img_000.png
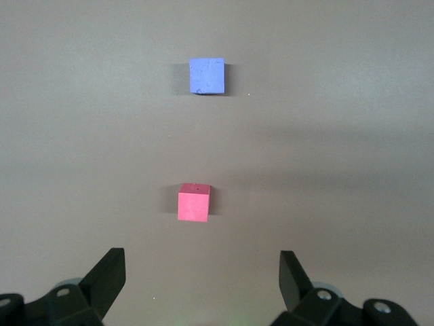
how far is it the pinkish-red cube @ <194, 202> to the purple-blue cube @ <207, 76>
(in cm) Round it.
roughly 24 cm
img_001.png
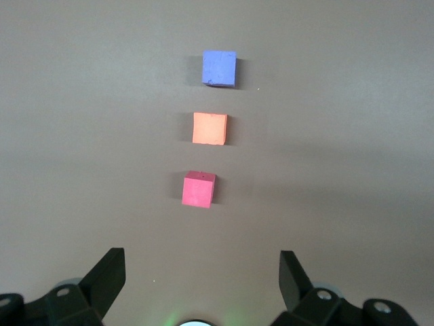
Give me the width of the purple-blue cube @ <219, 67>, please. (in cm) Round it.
roughly 6 cm
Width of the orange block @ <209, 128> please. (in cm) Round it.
roughly 7 cm
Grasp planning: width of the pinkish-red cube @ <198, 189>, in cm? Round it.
roughly 6 cm
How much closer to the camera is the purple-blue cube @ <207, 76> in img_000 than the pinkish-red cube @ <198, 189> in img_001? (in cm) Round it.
8 cm
